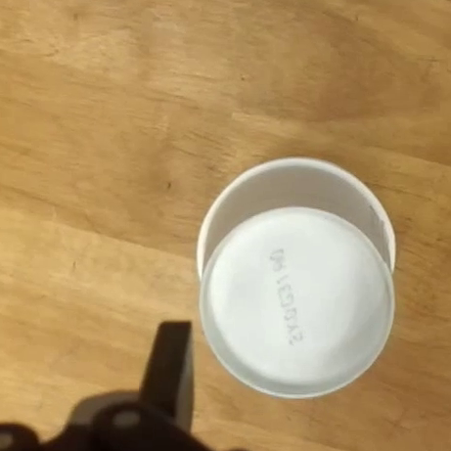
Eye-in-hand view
For the cup, the width is 2.6in.
The camera's distance to the cup comes out to 9.5in.
